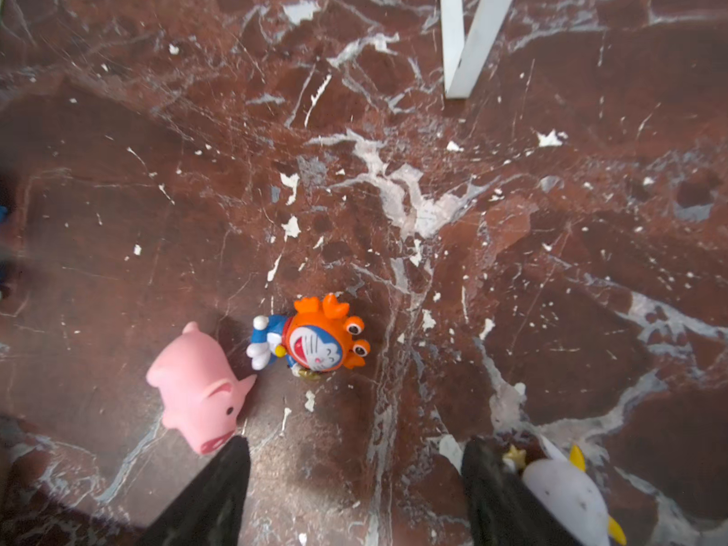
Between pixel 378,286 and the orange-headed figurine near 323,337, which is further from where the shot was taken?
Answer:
pixel 378,286
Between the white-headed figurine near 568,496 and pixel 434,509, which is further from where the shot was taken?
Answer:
pixel 434,509
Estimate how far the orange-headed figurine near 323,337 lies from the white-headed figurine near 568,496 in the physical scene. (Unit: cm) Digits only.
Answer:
10.7
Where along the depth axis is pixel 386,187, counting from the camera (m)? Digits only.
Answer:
0.164
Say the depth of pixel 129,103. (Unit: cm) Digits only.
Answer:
17.3
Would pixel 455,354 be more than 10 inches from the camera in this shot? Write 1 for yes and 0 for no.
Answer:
0
